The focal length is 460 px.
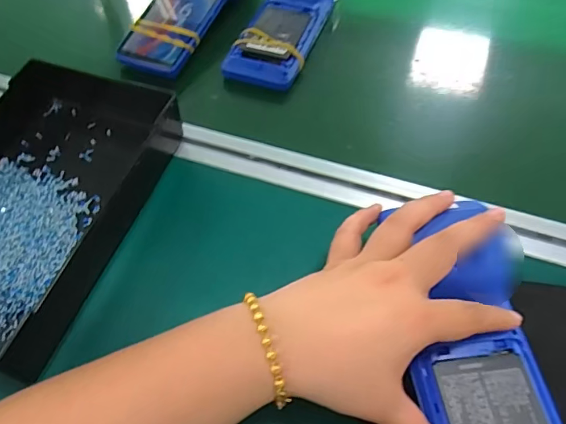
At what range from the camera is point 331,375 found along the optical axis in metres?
0.251

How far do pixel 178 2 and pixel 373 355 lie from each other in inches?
18.06

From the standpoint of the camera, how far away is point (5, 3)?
33.25 inches

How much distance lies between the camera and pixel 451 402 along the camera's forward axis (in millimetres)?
292

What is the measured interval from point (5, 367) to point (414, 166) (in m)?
0.815

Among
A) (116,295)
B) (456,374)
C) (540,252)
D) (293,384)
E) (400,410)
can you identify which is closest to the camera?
(293,384)

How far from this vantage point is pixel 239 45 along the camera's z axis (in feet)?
1.648

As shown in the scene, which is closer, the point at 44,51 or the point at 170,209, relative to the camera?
the point at 170,209

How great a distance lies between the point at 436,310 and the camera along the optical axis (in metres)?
0.275

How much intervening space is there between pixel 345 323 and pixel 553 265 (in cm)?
22.2

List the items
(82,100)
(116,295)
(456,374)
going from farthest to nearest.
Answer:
(82,100), (116,295), (456,374)

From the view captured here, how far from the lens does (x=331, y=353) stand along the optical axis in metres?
0.250

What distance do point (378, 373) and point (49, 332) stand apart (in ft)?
0.745

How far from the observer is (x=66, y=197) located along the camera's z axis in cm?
39.6

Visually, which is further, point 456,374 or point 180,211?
point 180,211

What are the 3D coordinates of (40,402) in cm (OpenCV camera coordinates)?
(-13.1, 10.3, 24.0)

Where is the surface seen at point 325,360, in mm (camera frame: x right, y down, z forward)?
(22, 79, 249)

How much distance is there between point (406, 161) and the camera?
3.043ft

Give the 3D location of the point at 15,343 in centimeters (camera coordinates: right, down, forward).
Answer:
(-17.1, 8.4, 28.3)

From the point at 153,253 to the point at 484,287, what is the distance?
247 mm

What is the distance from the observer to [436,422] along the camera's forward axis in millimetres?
289

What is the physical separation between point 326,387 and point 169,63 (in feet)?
1.244

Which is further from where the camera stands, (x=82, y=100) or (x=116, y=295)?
(x=82, y=100)
